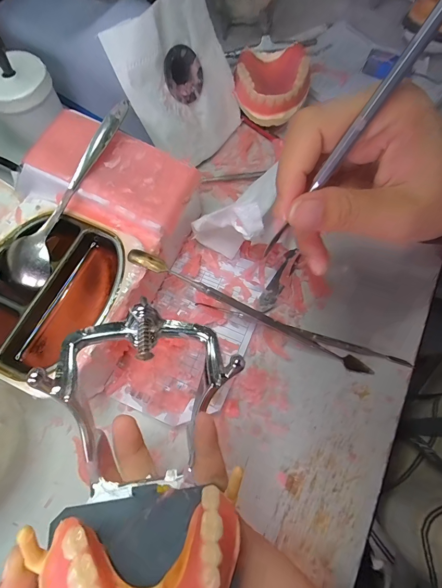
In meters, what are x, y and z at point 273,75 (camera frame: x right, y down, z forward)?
(0.050, -0.209, 0.300)

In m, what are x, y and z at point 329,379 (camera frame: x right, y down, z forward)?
(0.083, 0.066, 0.241)

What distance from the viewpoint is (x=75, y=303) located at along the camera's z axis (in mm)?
225

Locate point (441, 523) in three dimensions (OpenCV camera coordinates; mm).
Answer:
(145, 152, 208)

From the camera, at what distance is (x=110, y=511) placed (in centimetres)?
13.3

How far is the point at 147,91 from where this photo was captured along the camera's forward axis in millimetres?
238

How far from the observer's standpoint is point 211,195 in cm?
29.8

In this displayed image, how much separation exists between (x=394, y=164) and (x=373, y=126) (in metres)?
0.021

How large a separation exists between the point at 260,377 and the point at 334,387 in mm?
57

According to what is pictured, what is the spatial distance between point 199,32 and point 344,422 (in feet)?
1.067

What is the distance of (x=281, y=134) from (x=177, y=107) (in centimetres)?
10.8

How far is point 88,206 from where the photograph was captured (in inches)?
8.97

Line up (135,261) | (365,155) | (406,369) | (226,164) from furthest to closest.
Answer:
1. (226,164)
2. (406,369)
3. (135,261)
4. (365,155)

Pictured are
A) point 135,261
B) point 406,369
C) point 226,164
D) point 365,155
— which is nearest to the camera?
point 365,155

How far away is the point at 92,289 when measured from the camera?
22.8cm

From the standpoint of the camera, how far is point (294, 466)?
8.65 inches

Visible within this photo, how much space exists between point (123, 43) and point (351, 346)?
269 mm

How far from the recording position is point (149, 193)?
221 millimetres

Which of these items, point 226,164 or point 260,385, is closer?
point 260,385

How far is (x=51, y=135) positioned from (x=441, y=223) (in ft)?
0.827

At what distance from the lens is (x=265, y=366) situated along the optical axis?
24.3cm

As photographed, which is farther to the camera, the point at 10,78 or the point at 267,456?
the point at 10,78

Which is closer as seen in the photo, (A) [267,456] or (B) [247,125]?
(A) [267,456]
